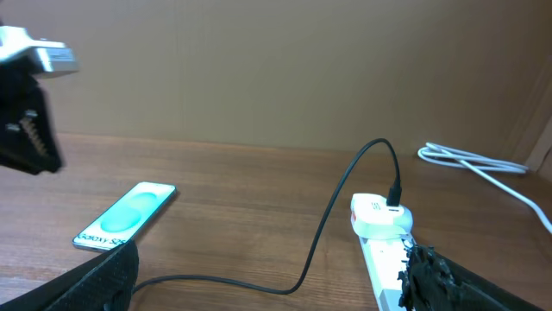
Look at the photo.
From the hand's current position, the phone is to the left.
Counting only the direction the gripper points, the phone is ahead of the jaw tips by 240 mm.
